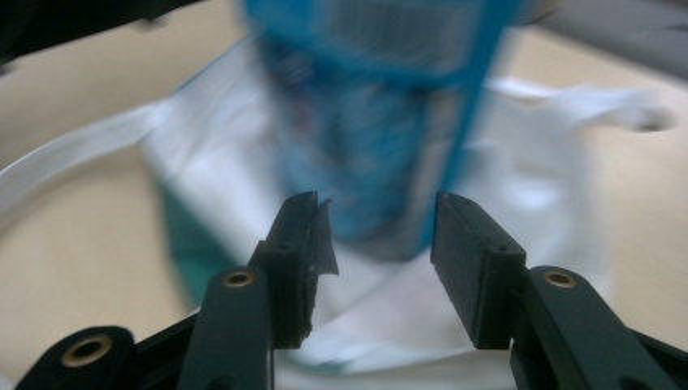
(1) Tell me if the pouch at [382, 138] is beyond 70 mm from the camera.
Solution: Yes
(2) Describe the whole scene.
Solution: A blue package with a barcode is above a crumpled white fabric item with a strap and some teal parts, which lies on a beige surface. The black jaws of a gripper reach in from the bottom of the view. The image is quite blurry.
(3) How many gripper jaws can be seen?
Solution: There are two gripper jaws.
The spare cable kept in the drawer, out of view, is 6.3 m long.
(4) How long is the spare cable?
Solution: 6.3 m long
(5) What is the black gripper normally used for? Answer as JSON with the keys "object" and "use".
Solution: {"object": "black gripper", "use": "grasping and holding objects"}
